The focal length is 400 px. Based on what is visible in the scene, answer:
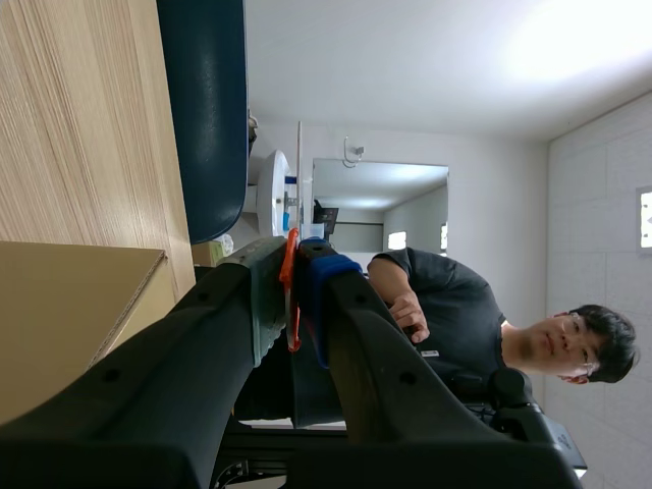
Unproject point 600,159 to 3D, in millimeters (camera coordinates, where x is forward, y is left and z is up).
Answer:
(2241, -1527, 471)

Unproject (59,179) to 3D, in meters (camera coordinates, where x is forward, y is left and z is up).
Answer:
(0.266, 0.184, 0.042)

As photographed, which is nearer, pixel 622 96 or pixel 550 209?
pixel 622 96

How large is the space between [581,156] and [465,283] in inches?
72.09

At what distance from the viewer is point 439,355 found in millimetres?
1073

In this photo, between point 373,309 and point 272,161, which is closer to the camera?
point 373,309

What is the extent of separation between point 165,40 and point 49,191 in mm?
277

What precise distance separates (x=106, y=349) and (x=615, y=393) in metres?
2.57

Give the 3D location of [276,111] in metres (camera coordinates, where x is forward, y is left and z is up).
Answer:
(2.511, 0.349, 0.823)

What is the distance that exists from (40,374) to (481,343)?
3.621ft

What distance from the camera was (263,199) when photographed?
7.844 feet

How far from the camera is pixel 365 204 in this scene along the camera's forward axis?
10.593 feet

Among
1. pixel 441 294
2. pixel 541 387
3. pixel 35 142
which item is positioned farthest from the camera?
pixel 541 387

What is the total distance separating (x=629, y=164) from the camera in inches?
79.99

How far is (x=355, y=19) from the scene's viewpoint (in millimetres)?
1542

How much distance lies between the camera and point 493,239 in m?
2.71

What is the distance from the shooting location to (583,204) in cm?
236.4

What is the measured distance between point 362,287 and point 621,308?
97.13 inches

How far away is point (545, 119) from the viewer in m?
2.38

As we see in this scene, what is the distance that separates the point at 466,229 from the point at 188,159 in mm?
2443

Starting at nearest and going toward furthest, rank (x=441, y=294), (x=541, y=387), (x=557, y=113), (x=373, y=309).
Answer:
(x=373, y=309) < (x=441, y=294) < (x=557, y=113) < (x=541, y=387)

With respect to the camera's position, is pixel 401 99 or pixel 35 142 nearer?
pixel 35 142

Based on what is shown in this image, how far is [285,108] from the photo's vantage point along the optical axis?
245.0cm
